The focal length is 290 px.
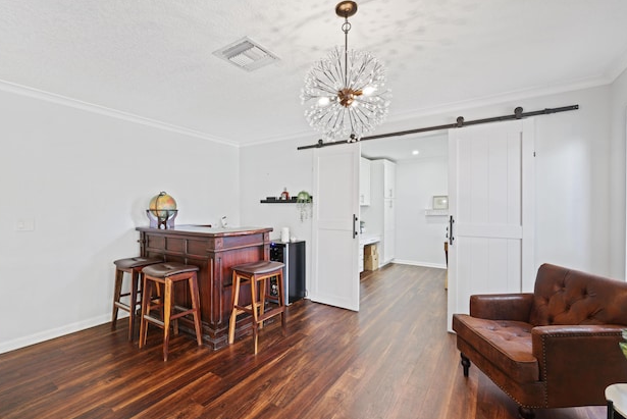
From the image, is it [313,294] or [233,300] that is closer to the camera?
[233,300]

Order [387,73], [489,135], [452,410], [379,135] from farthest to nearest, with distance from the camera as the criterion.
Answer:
[379,135], [489,135], [387,73], [452,410]

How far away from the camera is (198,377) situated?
2.26m

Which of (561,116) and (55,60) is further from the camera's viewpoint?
(561,116)

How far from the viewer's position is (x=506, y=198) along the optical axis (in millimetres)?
2922

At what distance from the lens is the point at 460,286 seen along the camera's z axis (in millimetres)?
3142

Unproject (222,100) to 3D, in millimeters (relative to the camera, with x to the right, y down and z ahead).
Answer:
(-987, -1183, 3130)

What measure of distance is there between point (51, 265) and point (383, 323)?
143 inches

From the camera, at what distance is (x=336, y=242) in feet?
13.1

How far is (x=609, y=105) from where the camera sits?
255 centimetres

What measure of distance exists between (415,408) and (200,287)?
218 centimetres

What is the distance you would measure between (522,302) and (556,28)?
201 centimetres

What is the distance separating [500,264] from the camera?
9.70 ft

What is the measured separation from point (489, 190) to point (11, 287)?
4798mm

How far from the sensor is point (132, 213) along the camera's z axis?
363 cm

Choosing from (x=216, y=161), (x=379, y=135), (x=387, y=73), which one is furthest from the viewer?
(x=216, y=161)

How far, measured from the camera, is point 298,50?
2.12 meters

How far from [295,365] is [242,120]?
2.99 metres

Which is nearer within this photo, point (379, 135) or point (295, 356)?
point (295, 356)

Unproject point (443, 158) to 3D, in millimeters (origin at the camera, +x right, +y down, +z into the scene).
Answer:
(2808, -1096, 6250)

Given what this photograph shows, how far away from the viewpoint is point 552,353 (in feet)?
5.46

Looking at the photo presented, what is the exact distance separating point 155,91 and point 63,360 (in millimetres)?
2612

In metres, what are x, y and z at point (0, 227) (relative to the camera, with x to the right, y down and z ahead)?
(-2.91, 0.17, 2.65)
